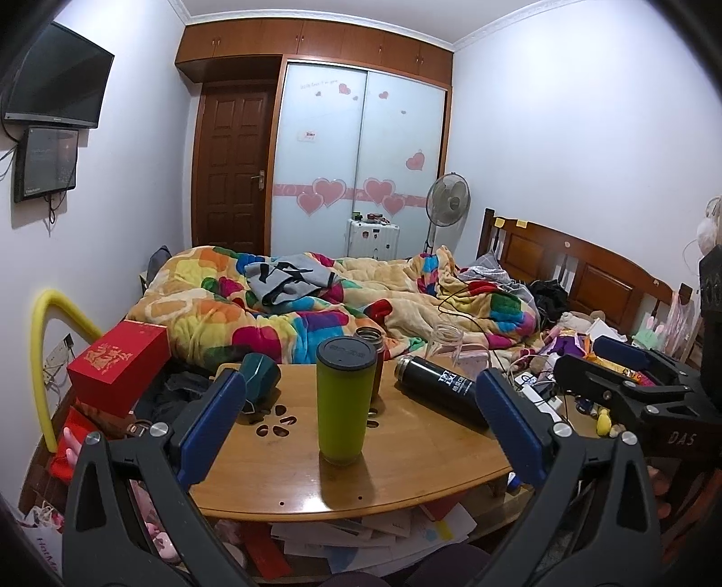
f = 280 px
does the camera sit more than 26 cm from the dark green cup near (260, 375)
yes
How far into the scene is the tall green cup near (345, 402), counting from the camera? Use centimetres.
28.1 cm
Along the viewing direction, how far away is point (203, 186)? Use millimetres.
2464 mm
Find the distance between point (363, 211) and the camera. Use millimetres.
2396 mm
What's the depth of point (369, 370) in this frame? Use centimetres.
27.6 cm
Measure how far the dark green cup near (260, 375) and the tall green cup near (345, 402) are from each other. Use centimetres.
19.5 cm
